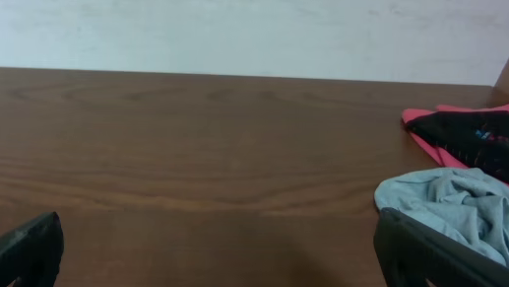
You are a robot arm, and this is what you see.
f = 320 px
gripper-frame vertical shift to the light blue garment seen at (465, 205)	down: 11.7 centimeters
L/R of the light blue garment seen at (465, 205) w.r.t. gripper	right
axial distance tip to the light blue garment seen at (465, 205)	15.7 centimeters
